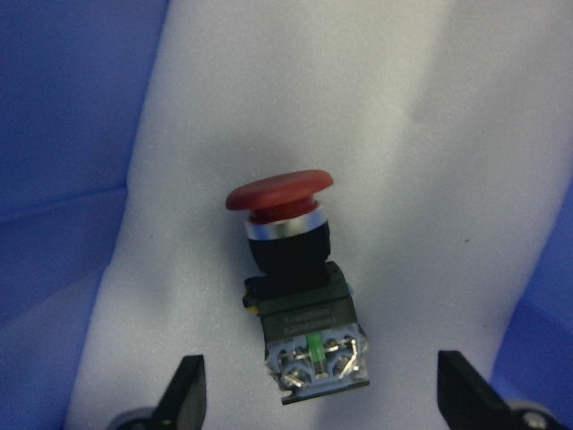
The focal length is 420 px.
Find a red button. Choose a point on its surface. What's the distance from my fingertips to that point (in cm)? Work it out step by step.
Where the fingertips would meet: pixel (318, 365), depth ≈ 16.0 cm
Red button: pixel (279, 197), depth ≈ 13.5 cm
Forward = object depth - fingertip depth = 13.5 - 16.0 = -2.5 cm
Right of the fingertips ≈ -1.5 cm
Down from the fingertips ≈ -6.3 cm
Straight-line distance = sqrt(forward^2 + right^2 + down^2) = sqrt((-2.5)^2 + (-1.5)^2 + (-6.3)^2) = 6.9 cm
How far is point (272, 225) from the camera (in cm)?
13.9
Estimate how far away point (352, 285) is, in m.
0.177
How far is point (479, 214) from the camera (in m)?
0.174
